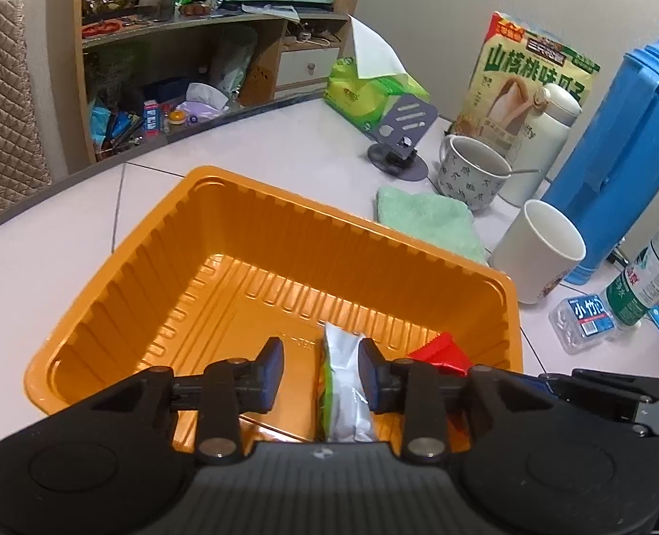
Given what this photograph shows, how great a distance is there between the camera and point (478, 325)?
26.7 cm

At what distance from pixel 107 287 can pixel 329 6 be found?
4.066 feet

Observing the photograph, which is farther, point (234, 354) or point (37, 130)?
point (37, 130)

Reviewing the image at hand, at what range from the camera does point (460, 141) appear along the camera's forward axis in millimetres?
421

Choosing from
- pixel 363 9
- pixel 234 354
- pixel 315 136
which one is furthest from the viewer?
pixel 363 9

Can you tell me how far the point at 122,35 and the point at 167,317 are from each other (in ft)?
2.200

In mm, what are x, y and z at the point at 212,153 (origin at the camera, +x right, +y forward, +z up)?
(-138, 391, 135)

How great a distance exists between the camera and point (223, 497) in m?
0.047

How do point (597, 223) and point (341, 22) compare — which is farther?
point (341, 22)

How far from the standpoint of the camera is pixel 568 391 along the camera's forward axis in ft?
0.501

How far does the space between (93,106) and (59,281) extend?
68.6cm

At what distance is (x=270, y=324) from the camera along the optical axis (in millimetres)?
266

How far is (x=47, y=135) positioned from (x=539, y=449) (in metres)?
1.328

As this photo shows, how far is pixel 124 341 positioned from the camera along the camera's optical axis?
0.650 ft

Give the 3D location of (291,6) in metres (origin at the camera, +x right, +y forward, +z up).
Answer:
(-0.116, 0.889, 0.814)

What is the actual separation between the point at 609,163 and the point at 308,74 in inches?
40.36

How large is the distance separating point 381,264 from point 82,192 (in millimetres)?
310

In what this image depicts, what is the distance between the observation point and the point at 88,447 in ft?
0.167

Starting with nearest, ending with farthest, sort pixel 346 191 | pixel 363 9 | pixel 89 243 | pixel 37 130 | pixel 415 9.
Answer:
pixel 89 243 < pixel 346 191 < pixel 37 130 < pixel 415 9 < pixel 363 9

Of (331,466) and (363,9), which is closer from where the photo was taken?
(331,466)

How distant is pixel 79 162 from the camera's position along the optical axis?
76.8 cm

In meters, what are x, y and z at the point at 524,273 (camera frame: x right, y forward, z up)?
(0.193, 0.316, -0.007)

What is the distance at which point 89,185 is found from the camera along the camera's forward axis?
1.019 feet
